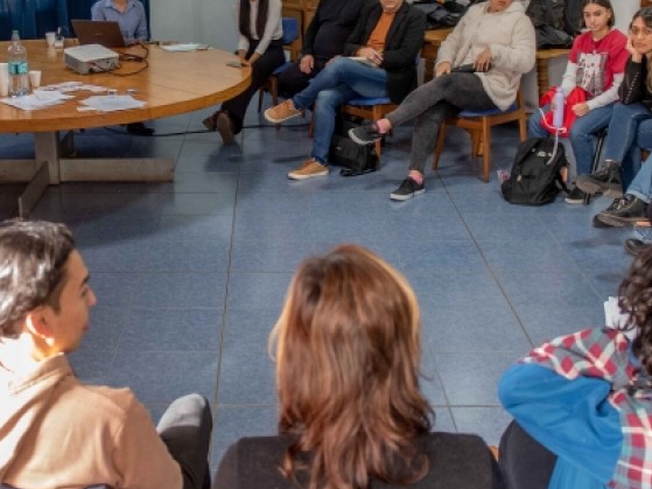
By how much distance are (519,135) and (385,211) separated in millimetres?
1636

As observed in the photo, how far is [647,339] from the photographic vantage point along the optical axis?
5.84ft

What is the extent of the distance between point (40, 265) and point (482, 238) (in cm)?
341

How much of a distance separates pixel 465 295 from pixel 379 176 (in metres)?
1.71

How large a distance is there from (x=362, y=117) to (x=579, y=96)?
1.17 metres

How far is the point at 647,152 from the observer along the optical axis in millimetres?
5309

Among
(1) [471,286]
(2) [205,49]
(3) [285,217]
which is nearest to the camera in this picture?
(1) [471,286]

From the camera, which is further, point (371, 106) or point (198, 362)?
point (371, 106)

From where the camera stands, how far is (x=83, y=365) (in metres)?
3.56

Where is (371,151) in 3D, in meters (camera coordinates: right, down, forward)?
(0.25, -0.51, 5.81)

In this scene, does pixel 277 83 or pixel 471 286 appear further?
pixel 277 83

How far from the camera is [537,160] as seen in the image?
5401mm

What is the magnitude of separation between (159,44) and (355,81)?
1380mm

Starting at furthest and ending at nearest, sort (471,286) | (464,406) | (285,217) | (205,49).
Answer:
(205,49) → (285,217) → (471,286) → (464,406)

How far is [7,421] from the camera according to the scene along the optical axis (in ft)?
5.17

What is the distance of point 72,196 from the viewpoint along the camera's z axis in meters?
5.36

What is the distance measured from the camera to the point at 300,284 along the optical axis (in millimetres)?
1557

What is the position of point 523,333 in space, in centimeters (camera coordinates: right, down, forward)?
(71, 32, 391)

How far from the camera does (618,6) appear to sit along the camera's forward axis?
657 centimetres

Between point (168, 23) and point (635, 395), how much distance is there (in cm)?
780

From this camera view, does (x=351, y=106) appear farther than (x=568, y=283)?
Yes

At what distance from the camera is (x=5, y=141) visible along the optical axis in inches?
249

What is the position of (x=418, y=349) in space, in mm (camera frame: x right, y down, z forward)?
(136, 156, 1593)
